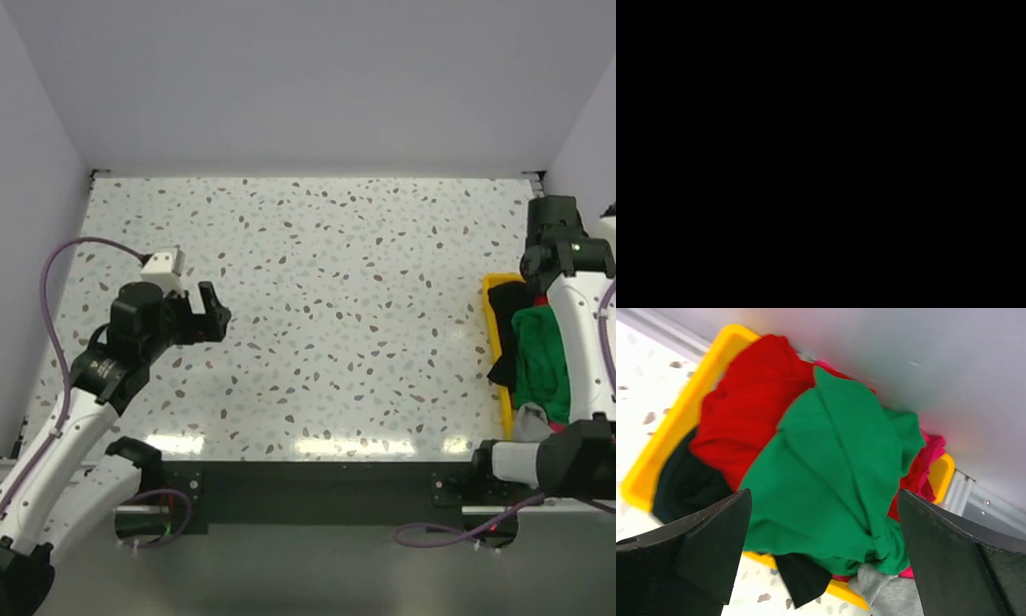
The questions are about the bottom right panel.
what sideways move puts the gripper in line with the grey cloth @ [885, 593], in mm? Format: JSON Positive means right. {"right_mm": 73}
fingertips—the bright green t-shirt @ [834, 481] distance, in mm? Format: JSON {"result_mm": 64}
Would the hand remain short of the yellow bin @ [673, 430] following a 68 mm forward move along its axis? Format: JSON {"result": true}
